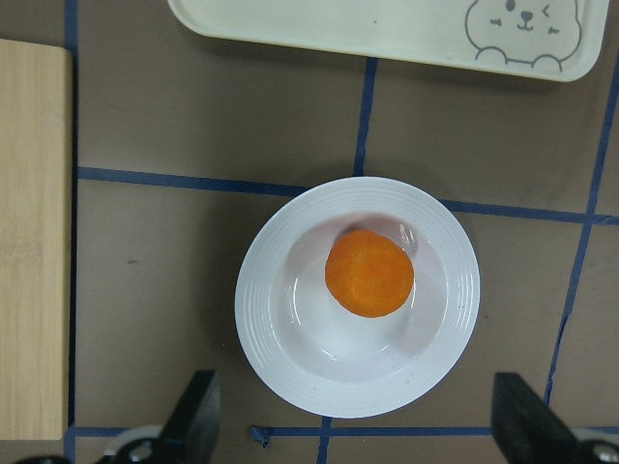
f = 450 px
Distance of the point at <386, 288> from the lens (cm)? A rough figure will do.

35 centimetres.

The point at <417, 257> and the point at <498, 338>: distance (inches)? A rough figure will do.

~5 inches

